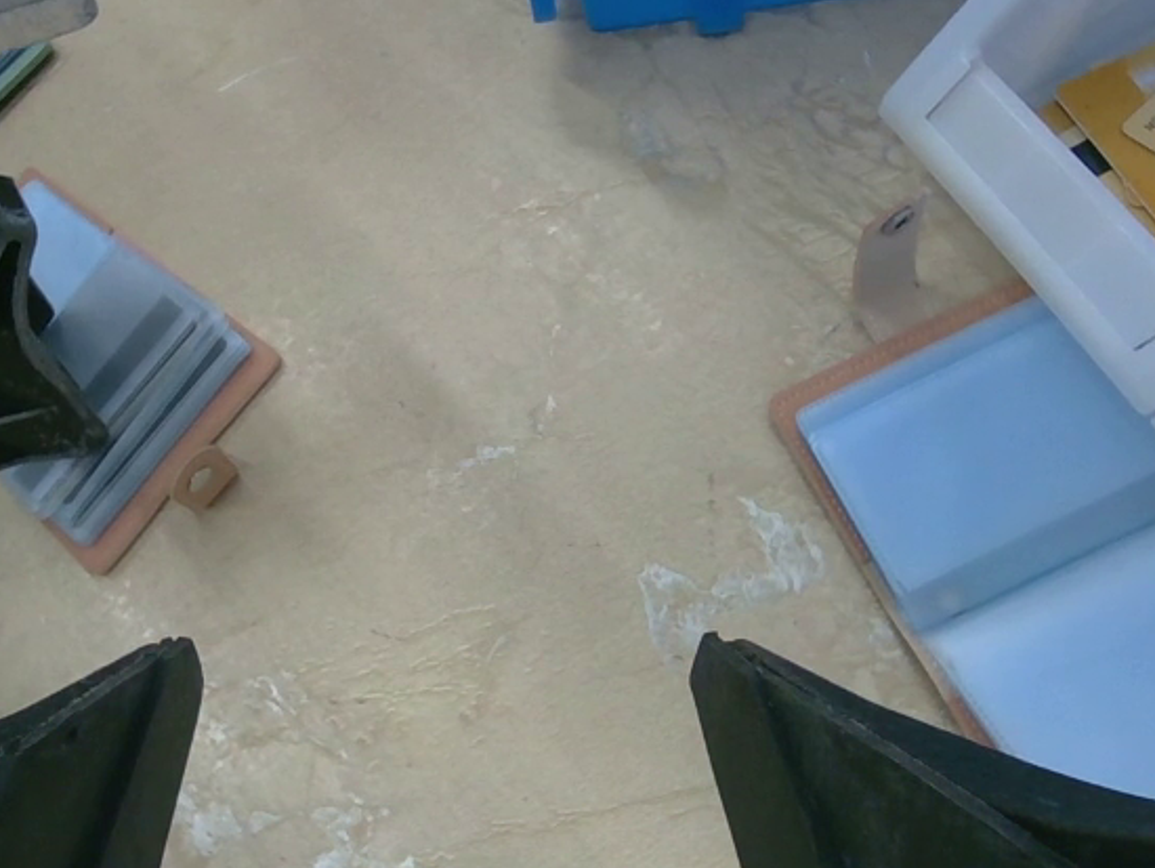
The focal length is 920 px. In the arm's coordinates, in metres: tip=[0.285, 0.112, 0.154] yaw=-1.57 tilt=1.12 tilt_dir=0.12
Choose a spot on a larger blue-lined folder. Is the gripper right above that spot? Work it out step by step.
Larger blue-lined folder: pixel (1023, 513)
Going straight down, the gripper lands at: (557, 677)
Error right in the picture ≈ 0.135 m
Error up in the picture ≈ 0.042 m
Picture right, in the arm's axes = (cos(yaw), sin(yaw)) = (cos(-1.57), sin(-1.57)) = (0.001, -1.000)
Picture up, in the arm's axes = (-sin(yaw), cos(yaw)) = (1.000, 0.001)
Move = error right × picture right + error up × picture up = 0.135 × (0.001, -1.000) + 0.042 × (1.000, 0.001) = (0.042, -0.135) m
Target = tip + move = (0.285, 0.112) + (0.042, -0.135) = (0.327, -0.023) m
Length of the move = √(0.042² + (-0.135)²) = 0.141 m
Lined up (within 0.02 m)? 0.141 ≥ 0.02, so no
